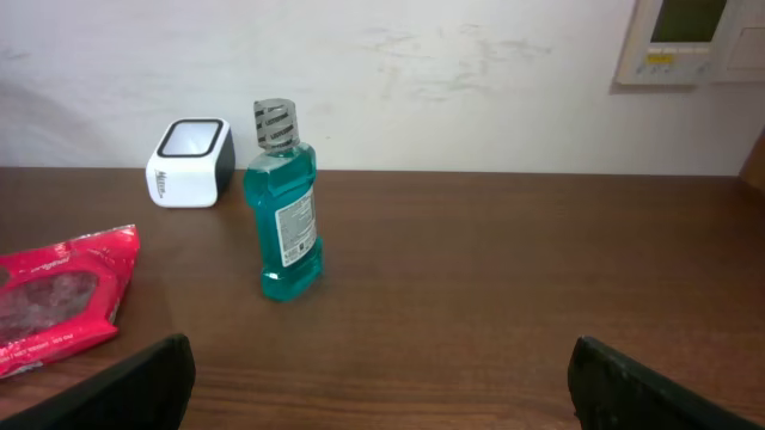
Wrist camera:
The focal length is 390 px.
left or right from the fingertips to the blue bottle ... Left
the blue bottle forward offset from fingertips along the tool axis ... 21 centimeters
